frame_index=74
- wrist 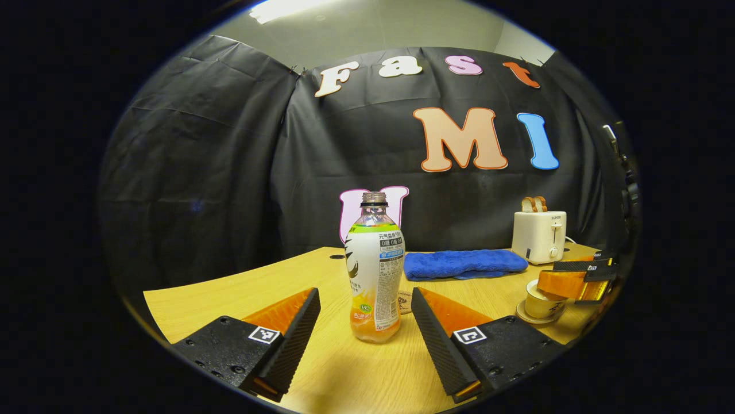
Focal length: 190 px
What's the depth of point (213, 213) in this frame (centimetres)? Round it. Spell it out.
fifty-eight centimetres
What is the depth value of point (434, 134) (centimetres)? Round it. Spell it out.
sixty-one centimetres
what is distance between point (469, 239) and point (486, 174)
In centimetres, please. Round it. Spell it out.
twenty-nine centimetres
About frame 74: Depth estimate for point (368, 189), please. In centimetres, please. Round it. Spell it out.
seventy-two centimetres
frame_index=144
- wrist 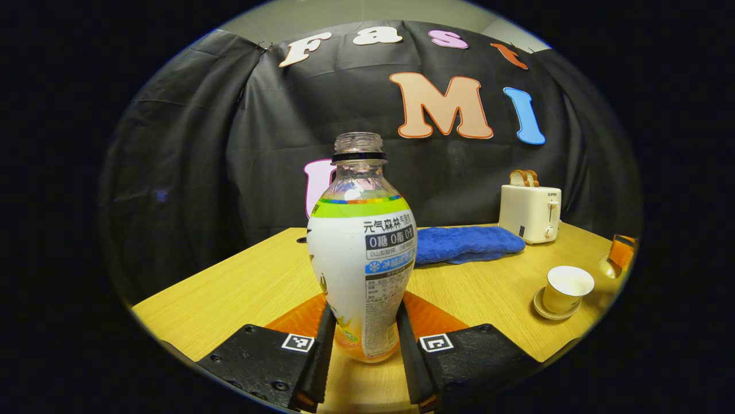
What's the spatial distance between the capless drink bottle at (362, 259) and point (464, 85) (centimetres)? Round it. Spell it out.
seventy-six centimetres
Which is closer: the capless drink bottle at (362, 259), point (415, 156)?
the capless drink bottle at (362, 259)
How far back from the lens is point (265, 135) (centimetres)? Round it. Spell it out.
fifty-nine centimetres
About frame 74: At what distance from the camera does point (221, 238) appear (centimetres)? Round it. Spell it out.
sixty centimetres
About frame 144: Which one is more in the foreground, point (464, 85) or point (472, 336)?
point (472, 336)
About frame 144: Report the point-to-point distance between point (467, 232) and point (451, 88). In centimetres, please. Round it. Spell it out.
fifty-six centimetres
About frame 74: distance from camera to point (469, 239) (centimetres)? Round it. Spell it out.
sixty-one centimetres
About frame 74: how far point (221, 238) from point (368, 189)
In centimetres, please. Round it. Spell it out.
sixty-eight centimetres
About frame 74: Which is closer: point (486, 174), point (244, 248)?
point (486, 174)
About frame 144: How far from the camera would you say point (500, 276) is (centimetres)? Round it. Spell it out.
twenty-three centimetres
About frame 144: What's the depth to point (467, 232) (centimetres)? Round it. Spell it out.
forty centimetres
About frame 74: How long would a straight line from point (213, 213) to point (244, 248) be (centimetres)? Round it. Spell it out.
twenty-three centimetres
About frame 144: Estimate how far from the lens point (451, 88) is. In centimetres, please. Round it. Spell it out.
forty-six centimetres
